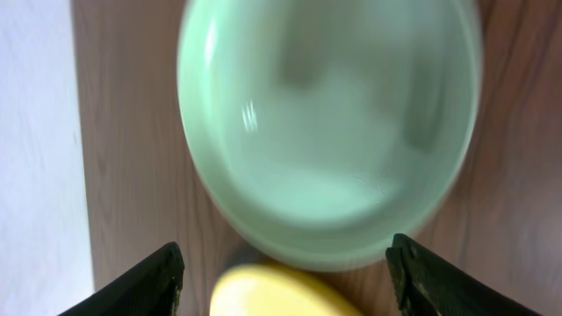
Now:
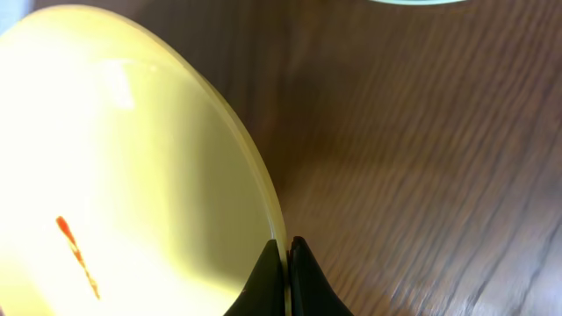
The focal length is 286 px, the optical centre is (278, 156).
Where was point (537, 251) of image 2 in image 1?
out of view
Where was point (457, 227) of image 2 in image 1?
out of view
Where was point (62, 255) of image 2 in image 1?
out of view
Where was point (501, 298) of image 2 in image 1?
out of view
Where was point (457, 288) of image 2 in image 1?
out of view
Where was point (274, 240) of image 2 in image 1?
on the gripper
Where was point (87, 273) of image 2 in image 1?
out of view
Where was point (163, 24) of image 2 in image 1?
[151, 136]
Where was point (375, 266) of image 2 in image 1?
out of view
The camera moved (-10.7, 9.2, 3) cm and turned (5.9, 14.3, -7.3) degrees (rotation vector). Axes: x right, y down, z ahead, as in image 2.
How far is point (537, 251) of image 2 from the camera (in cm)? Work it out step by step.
Match in image 1: out of view, so can't triangulate
Estimated depth ≈ 12.8 cm
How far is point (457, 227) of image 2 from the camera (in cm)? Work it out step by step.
Match in image 1: out of view, so can't triangulate
Estimated depth ≈ 14.1 cm
